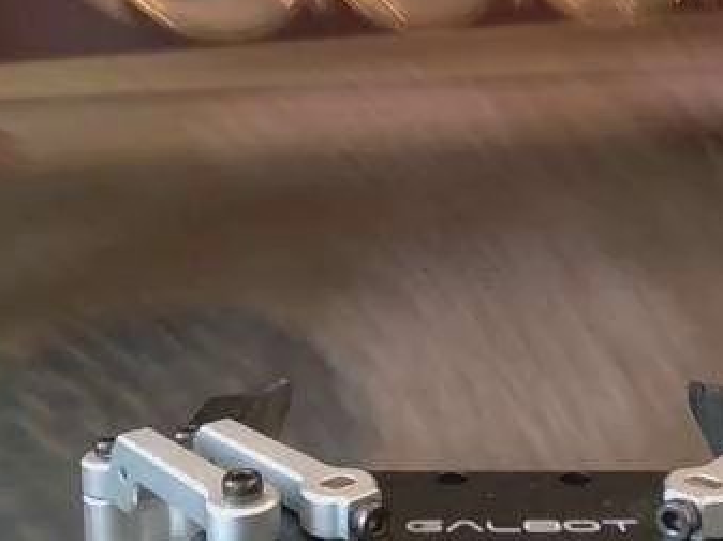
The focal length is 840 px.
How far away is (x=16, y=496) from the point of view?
591mm

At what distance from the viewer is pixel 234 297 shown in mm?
776

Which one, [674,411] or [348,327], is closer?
[674,411]

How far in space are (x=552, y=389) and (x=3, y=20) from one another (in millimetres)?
450

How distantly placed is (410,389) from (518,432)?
0.091m

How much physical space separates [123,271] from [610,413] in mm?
468

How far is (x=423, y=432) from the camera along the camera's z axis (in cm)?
62.1

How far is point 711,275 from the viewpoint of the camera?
2.494ft

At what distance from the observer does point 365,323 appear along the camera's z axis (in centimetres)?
73.1

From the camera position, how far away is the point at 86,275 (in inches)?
32.34

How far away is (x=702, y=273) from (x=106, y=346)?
53.3 centimetres

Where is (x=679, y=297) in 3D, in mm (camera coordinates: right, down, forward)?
(286, 25, 735)

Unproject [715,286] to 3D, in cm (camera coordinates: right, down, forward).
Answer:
(32.4, 1.5, 74.3)

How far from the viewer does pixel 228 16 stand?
0.432 meters

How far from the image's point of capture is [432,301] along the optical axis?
2.458 feet

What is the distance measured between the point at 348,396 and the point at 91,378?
0.205m

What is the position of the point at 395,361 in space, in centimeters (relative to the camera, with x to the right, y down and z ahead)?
(2.9, 7.3, 68.7)

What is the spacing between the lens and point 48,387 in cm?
68.9

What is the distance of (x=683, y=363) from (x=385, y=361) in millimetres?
242
